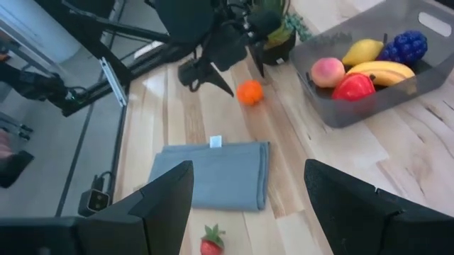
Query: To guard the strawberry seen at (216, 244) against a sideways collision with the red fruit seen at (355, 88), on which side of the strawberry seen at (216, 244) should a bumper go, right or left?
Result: right
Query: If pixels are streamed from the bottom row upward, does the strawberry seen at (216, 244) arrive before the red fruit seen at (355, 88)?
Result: yes
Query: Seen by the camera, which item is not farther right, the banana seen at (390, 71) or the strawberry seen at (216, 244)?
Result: the strawberry
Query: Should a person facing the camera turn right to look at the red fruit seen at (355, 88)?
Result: no
